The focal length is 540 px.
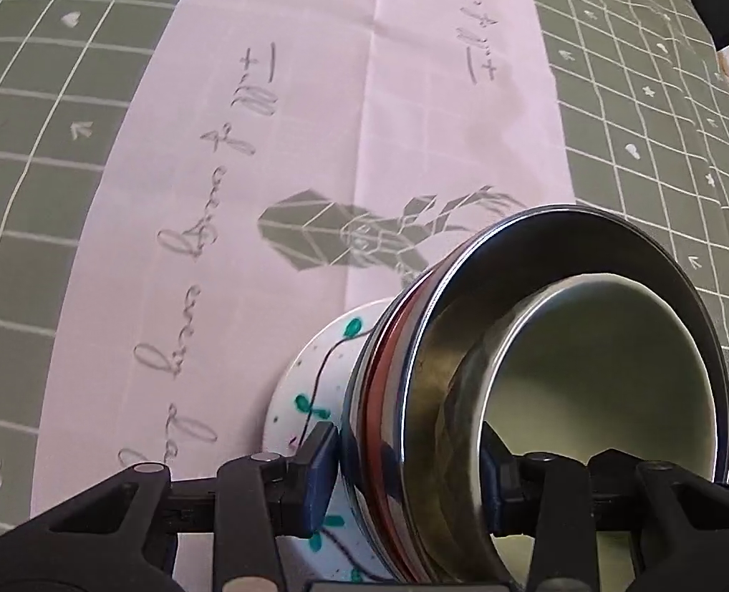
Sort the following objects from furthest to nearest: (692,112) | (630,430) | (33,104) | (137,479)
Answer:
1. (692,112)
2. (33,104)
3. (630,430)
4. (137,479)

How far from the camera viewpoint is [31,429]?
208 mm

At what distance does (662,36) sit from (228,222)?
1.780ft

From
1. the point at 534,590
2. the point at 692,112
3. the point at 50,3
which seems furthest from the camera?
the point at 692,112

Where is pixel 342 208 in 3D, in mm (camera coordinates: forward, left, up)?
(294, 12, 48)

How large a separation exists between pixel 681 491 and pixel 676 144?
1.457 ft

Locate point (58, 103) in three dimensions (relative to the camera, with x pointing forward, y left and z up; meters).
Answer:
(0.270, 0.187, 0.116)

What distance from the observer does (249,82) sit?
312mm

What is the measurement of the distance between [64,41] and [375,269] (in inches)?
10.27

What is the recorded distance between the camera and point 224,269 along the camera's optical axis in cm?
26.3

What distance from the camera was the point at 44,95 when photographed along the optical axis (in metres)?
0.269

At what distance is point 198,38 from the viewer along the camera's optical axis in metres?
0.315

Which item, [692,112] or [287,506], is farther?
[692,112]

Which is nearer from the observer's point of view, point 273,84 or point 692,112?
point 273,84

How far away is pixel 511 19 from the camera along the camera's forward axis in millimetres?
415

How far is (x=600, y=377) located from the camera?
165mm

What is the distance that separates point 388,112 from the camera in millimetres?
331

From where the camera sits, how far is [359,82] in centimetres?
33.4

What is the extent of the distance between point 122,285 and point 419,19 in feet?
0.973

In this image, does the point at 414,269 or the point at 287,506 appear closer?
the point at 287,506

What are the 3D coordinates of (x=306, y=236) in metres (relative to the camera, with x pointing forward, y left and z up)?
(0.282, 0.031, 0.031)

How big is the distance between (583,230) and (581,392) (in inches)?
2.20

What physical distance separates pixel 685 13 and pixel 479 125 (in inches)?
19.44
